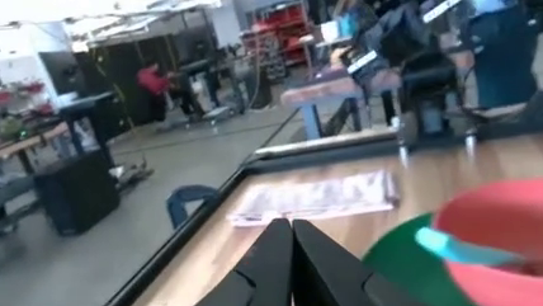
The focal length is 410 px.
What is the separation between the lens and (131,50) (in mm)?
4805

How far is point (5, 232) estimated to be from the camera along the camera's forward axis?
155.17 inches

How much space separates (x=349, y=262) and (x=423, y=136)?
693 mm

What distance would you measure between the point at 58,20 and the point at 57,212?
2.359 meters

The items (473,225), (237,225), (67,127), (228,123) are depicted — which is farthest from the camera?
(228,123)

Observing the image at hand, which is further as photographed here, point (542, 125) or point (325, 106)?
point (325, 106)

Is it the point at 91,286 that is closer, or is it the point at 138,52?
the point at 91,286

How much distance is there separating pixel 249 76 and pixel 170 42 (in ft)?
3.461

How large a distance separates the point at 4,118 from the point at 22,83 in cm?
101.7

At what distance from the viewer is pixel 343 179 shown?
2.209 feet

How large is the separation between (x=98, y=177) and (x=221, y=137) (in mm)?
1727

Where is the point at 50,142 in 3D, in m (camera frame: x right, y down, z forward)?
(-2.081, -0.096, 3.786)

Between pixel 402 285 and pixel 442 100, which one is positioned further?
pixel 442 100

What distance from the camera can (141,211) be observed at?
3565 millimetres

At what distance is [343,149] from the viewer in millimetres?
807

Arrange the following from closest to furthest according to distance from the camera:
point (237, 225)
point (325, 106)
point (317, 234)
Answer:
point (317, 234), point (237, 225), point (325, 106)

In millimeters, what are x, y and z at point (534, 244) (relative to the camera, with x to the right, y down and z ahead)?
(227, 79, 355)

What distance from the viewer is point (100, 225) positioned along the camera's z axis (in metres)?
3.478

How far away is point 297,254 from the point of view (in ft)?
0.285

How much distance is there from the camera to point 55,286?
2.569 m

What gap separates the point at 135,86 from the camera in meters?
4.848

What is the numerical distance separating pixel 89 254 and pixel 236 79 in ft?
9.914

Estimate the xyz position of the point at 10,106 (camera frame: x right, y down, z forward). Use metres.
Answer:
(-2.440, -0.440, 3.761)
